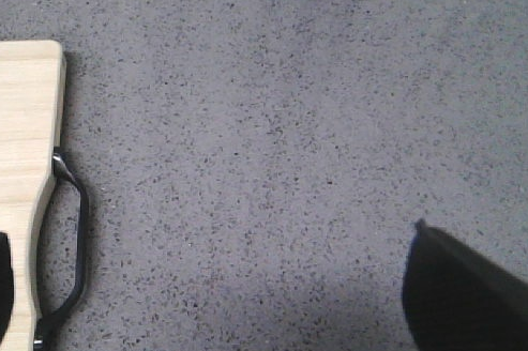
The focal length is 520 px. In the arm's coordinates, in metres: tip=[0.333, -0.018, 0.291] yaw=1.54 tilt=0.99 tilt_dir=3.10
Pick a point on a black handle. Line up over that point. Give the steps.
Black handle: at (50, 322)
Spot straight below the gripper: below the image
Error right in the image ≈ -0.081 m
Error up in the image ≈ 0.034 m
Image right, in the arm's axes = (cos(yaw), sin(yaw)) = (cos(1.54), sin(1.54)) = (0.031, 1.000)
Image up, in the arm's axes = (-sin(yaw), cos(yaw)) = (-1.000, 0.031)
Move = error right × image right + error up × image up = -0.081 × (0.031, 1.000) + 0.034 × (-1.000, 0.031) = (-0.037, -0.080) m
Target = tip + move = (0.333, -0.018) + (-0.037, -0.080) = (0.296, -0.098) m
Length of the move = √((-0.037)² + (-0.080)²) = 0.088 m
Already lined up (within 0.02 m)? 0.088 ≥ 0.02, so no
